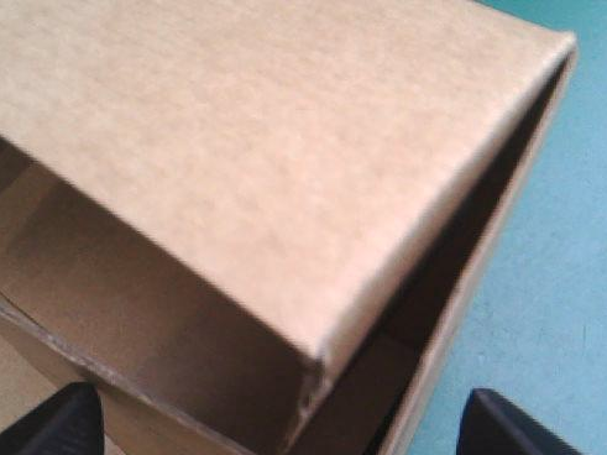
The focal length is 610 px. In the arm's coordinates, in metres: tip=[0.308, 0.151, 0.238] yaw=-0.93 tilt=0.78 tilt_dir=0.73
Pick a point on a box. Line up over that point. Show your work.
Box: pixel (230, 213)
Where the gripper would land: (281, 428)
Error right in the image ≈ -0.003 m
Error up in the image ≈ 0.019 m
Image right, in the arm's axes = (cos(yaw), sin(yaw)) = (cos(-0.93), sin(-0.93)) = (0.598, -0.802)
Image up, in the arm's axes = (-sin(yaw), cos(yaw)) = (0.802, 0.598)
Move = error right × image right + error up × image up = -0.003 × (0.598, -0.802) + 0.019 × (0.802, 0.598) = (0.013, 0.014) m
Goal = tip + move = (0.308, 0.151) + (0.013, 0.014) = (0.321, 0.165) m
Length of the move = √(0.013² + 0.014²) = 0.019 m
Lined up before moving (within 0.02 m)? 0.019 < 0.02, so yes
